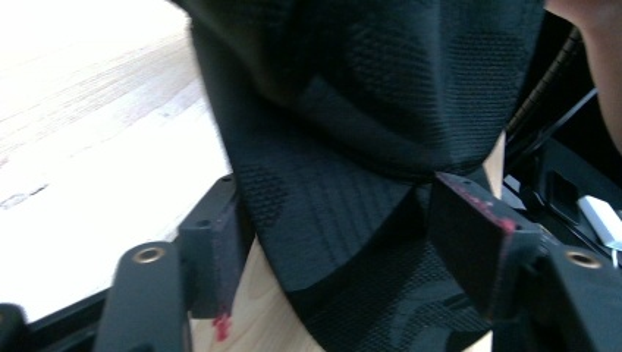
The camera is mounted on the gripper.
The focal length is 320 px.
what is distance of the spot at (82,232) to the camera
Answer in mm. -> 144 mm
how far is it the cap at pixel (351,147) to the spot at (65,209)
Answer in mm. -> 135 mm
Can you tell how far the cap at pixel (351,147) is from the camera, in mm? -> 107 mm
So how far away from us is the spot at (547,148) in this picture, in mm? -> 872 mm
